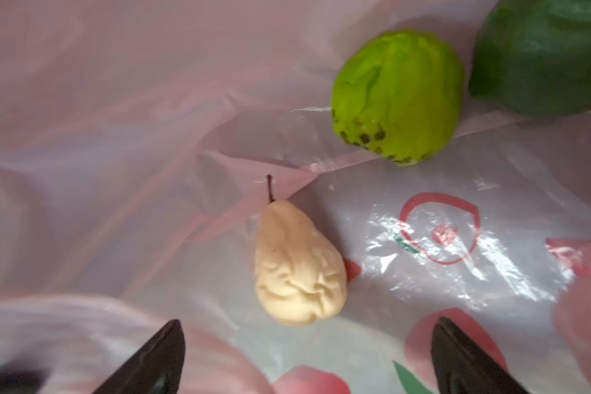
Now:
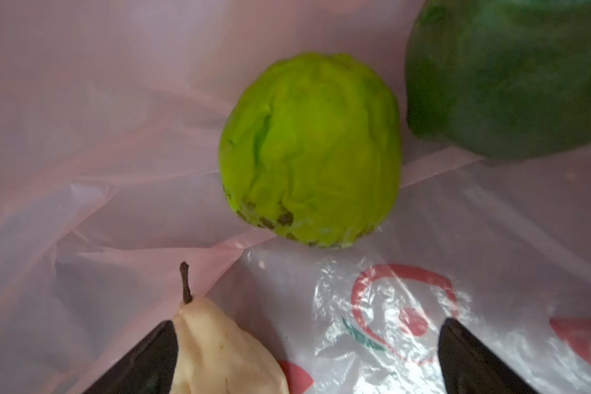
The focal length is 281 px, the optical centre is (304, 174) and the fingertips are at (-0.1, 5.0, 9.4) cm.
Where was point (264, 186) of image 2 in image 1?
[370, 113]
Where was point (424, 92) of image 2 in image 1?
[485, 65]
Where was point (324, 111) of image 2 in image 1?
[417, 69]
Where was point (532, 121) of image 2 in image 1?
[553, 91]
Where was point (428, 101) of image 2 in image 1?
[487, 71]
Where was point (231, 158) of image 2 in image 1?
[347, 93]
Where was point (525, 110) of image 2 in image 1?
[550, 83]
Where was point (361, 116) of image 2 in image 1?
[440, 75]
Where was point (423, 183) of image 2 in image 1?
[470, 136]
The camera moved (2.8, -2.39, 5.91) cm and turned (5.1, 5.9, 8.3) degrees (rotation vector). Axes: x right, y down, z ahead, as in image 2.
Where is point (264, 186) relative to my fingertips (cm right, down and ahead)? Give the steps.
Same point in image 1: (370, 113)
Lens distortion: small
With the camera's turn undone = (370, 113) rotated by (-5.1, -5.9, -8.3) degrees = (332, 133)
Shift in x = 332 - 264 = 68 px
Pixels from centre = 332 - 304 = 28 px
Depth = (focal length * move right - pixels from centre * move ahead) / shift = (281 * 2.8 - 28 * 5.91) / 68 = (786.8 - 165.48) / 68 = 621.32 / 68 = 9.1 cm
Right of the camera = (x - centre x) * depth / focal length = (264 - 304) * 9.1 / 281 = -1.3 cm
Down from the camera = (y - centre y) * depth / focal length = (186 - 174) * 9.1 / 281 = 0.4 cm
Offset = (right, down, depth) - fingertips = (-1.3, 0.4, 9.1) - (-0.1, 5.0, 9.4) = (-1.2, -4.6, -0.3) cm
Is that point where the fingertips would close? no
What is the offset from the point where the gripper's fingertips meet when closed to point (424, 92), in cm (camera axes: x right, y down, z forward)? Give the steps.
Same point in image 1: (485, 65)
Lens distortion: small, but non-square pixels can throw off triangulation
Depth ~ 9.2 cm
Right of the camera ~ 3.9 cm
Down from the camera ~ -2.5 cm
Offset = (right, down, depth) - fingertips = (3.9, -2.5, 9.2) - (-0.1, 5.0, 9.4) = (4.0, -7.5, -0.2) cm
Is that point where the fingertips would close? no
